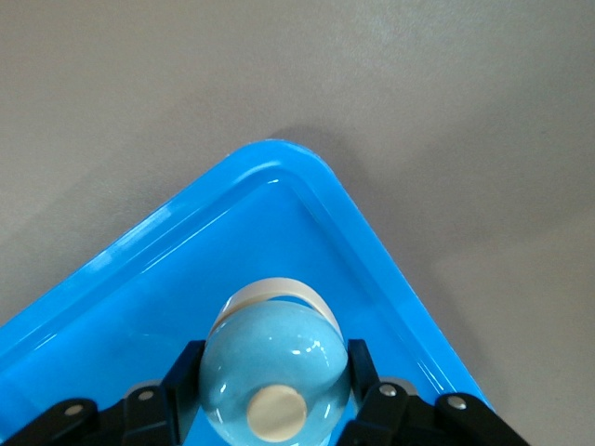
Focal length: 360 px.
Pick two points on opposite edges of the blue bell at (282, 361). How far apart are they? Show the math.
True size ≈ 5.2 cm
Opposite edges: (201, 361), (347, 361)
Apparent size = 347 − 201 = 146 px
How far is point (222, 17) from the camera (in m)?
0.19
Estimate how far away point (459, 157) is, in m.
0.21
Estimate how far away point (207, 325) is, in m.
0.24
